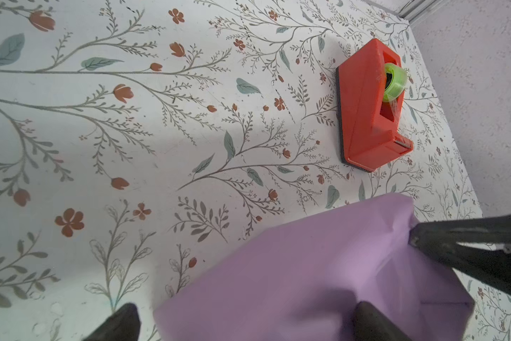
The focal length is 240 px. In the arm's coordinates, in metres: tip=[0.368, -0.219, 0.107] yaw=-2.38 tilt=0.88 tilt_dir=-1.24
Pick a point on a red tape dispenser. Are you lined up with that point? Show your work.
Red tape dispenser: pixel (371, 74)
Spot straight below the gripper: (246, 317)
Error right in the picture ≈ 0.214 m
Error up in the picture ≈ 0.234 m
Picture right, in the arm's axes = (cos(yaw), sin(yaw)) = (cos(-2.38), sin(-2.38)) = (-0.724, -0.690)
Picture up, in the arm's axes = (-sin(yaw), cos(yaw)) = (0.690, -0.724)
Move = error right · picture right + error up · picture up = 0.214 · (-0.724, -0.690) + 0.234 · (0.690, -0.724) = (0.007, -0.317) m
New position = tip + move = (0.368, -0.219) + (0.007, -0.317) = (0.375, -0.536) m
Length of the move = √(0.007² + (-0.317)²) = 0.317 m
Lined up (within 0.02 m)? 0.317 ≥ 0.02, so no
